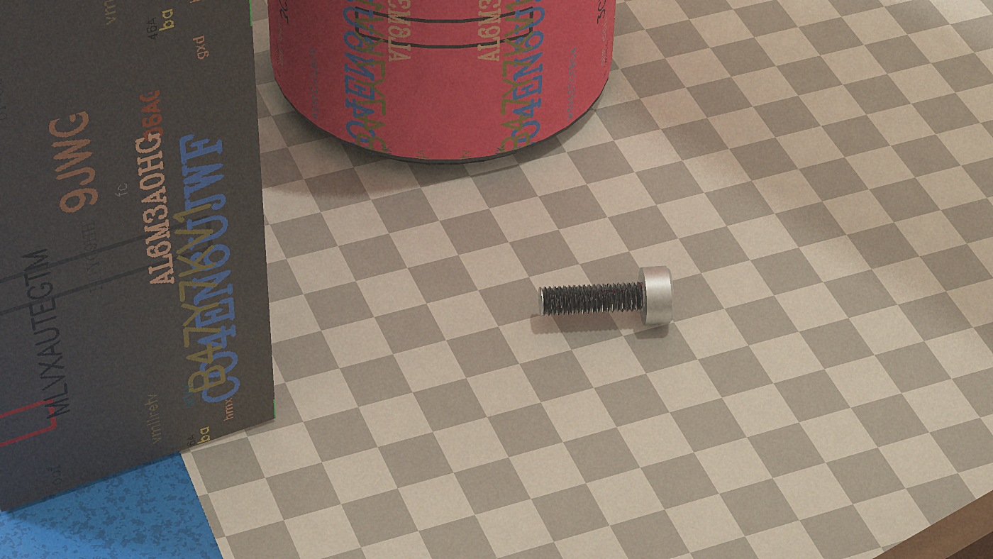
<question>How far is the bolt at (616,297) from where the picture was taken?
A. 477 millimetres
B. 2338 millimetres
C. 810 millimetres
D. 1376 millimetres</question>
<answer>A</answer>
<question>how much deeper in the frame is the surface at (372,137) than the surface at (88,120)
A. 114 millimetres
B. 75 millimetres</question>
<answer>A</answer>
<question>How far is the surface at (102,476) from where the picture was taken?
A. 449 millimetres
B. 154 millimetres
C. 91 millimetres
D. 263 millimetres</question>
<answer>A</answer>
<question>I'd like to know the distance between the bolt at (616,297) and the surface at (372,137).
A. 36 millimetres
B. 67 millimetres</question>
<answer>B</answer>
<question>Depth to the surface at (723,179), please.
A. 278 millimetres
B. 150 millimetres
C. 514 millimetres</question>
<answer>C</answer>
